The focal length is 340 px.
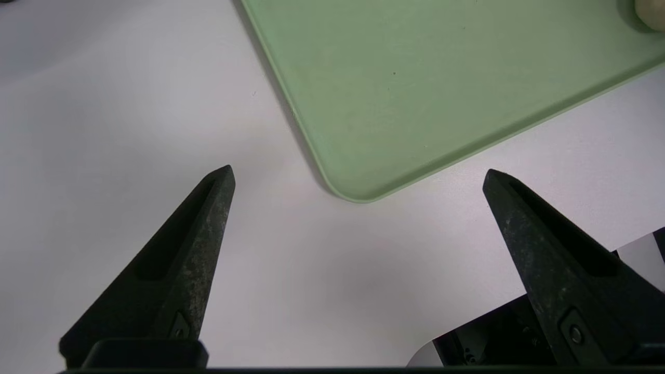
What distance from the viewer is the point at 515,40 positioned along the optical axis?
0.909 ft

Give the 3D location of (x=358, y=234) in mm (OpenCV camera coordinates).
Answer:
(22, 39, 286)

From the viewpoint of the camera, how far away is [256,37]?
0.265 metres

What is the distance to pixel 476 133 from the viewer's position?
283 mm

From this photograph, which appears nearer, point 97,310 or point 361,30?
point 97,310

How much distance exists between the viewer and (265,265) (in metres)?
0.283

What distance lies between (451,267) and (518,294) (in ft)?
0.229

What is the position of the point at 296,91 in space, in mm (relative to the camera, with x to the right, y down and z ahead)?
(-29, -79, 269)

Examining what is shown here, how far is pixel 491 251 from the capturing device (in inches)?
11.67

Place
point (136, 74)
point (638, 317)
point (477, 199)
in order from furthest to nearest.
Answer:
point (477, 199)
point (136, 74)
point (638, 317)

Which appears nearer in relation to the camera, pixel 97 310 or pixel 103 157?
pixel 97 310

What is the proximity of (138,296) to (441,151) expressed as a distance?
0.256 m

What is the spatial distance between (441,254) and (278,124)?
7.05 inches

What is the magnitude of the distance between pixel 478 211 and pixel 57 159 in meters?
0.349

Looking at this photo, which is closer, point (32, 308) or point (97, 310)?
point (97, 310)

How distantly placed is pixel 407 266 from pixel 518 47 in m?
0.208

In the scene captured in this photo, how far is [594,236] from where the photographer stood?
0.302 metres

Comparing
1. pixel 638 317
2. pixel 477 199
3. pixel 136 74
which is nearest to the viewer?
pixel 638 317

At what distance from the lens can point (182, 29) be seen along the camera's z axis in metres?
0.260

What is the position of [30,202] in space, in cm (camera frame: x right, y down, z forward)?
(-24.0, 1.1, 26.5)

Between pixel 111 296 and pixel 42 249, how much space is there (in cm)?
27.4

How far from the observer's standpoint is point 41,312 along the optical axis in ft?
0.898

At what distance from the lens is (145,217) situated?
27.2 cm
